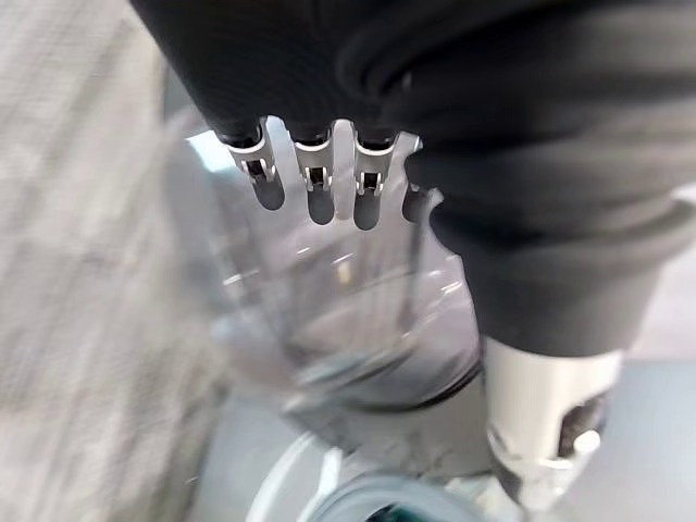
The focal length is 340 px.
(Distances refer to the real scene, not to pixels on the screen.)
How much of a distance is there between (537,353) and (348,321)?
0.656 ft

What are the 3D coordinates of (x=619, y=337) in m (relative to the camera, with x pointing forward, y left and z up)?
(0.061, -0.047, -0.010)

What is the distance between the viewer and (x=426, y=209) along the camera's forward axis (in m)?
0.123

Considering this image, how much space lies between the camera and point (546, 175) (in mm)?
49

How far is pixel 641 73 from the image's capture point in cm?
3.9

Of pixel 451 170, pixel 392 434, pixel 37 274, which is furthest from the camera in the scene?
pixel 37 274

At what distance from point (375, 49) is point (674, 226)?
5.3cm

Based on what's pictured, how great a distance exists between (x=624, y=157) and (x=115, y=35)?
70.7cm

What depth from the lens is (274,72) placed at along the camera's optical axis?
0.067 meters

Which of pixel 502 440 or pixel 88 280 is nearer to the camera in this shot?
pixel 502 440

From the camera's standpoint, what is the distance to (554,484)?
0.269 ft

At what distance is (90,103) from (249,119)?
1.863 feet

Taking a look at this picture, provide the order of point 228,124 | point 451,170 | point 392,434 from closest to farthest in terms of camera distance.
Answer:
point 451,170 < point 228,124 < point 392,434

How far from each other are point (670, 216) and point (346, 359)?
0.234 meters

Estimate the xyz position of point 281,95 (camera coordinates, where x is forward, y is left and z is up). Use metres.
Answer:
(0.073, 0.016, 0.040)

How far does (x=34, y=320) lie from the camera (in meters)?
0.434

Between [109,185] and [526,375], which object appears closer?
[526,375]

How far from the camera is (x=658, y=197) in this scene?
50 mm

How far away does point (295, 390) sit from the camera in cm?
31.3

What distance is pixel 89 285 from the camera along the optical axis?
0.471 m

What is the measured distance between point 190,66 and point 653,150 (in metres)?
0.080

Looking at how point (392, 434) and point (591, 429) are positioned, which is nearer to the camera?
point (591, 429)

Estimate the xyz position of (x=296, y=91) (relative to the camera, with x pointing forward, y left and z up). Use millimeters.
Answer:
(71, 12, 39)
